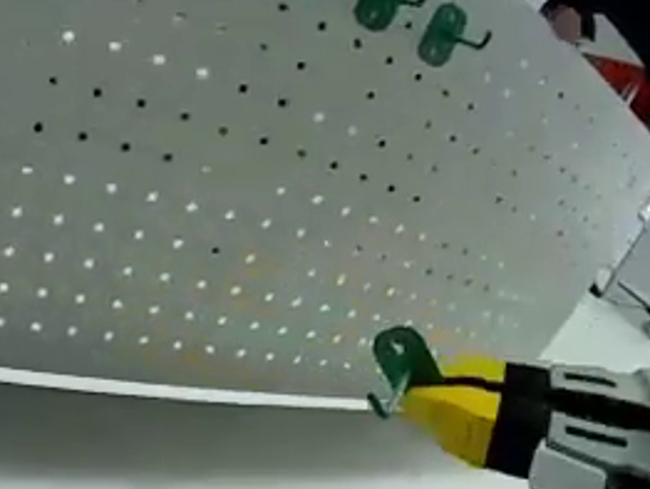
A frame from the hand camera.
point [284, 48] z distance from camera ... 287 mm.
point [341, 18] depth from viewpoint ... 290 mm.
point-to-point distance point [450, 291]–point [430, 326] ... 38 mm.
